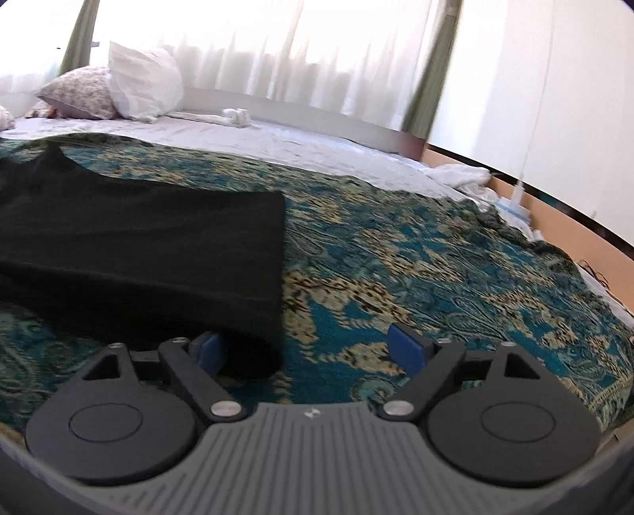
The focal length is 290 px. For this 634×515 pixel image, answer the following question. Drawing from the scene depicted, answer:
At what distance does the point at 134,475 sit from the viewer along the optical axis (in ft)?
0.106

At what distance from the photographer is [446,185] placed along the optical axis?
92.1 centimetres

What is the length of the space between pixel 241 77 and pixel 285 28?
1.252 ft

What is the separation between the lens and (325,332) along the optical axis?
7.45 inches

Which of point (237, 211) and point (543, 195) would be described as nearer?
point (237, 211)

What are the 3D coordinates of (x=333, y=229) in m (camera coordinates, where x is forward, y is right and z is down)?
(0.354, 0.022, -0.029)

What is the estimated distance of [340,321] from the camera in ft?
0.661

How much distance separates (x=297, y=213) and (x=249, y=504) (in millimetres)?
348

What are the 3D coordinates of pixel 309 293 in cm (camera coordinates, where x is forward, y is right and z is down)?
(22.5, -0.4, 3.0)

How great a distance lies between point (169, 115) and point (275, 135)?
0.507 meters

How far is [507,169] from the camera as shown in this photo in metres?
0.954

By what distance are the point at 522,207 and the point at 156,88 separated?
1.427 m

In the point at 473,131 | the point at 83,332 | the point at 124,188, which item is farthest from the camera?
the point at 473,131

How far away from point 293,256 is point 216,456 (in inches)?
8.96

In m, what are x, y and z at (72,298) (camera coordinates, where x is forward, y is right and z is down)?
(0.111, -0.123, 0.023)

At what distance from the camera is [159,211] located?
0.227 meters

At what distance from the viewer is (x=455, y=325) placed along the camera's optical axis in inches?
8.81

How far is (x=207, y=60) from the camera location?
132.6 centimetres

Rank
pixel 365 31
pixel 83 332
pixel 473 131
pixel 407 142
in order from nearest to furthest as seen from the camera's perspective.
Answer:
pixel 83 332
pixel 473 131
pixel 365 31
pixel 407 142

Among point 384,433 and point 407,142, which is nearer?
point 384,433

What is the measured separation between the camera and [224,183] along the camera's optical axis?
40.5 cm

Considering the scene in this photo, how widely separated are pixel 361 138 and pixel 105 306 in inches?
68.88

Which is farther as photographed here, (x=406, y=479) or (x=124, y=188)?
(x=124, y=188)
